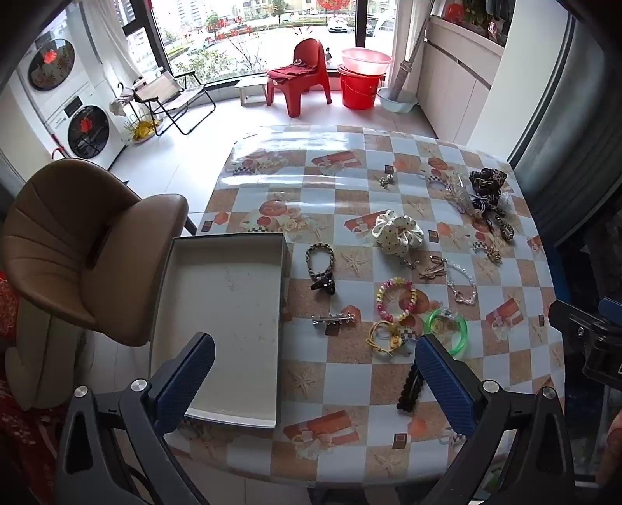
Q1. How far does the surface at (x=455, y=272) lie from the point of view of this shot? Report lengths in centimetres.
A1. Around 37.5 centimetres

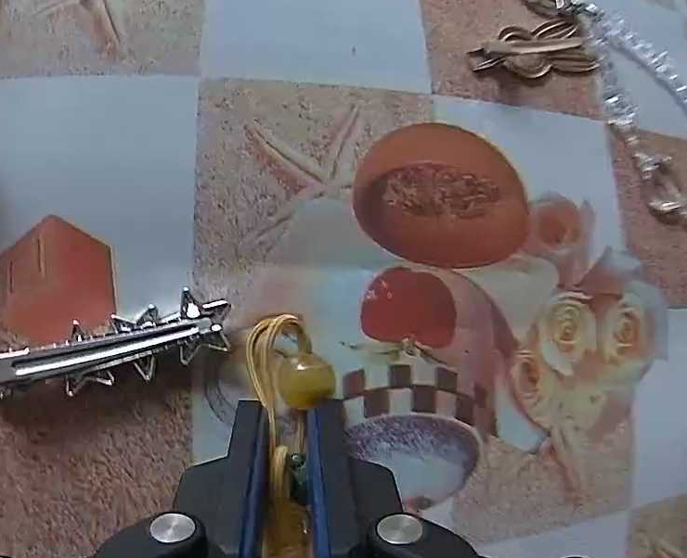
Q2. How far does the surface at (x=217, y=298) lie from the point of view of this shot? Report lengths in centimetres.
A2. Around 17.9 centimetres

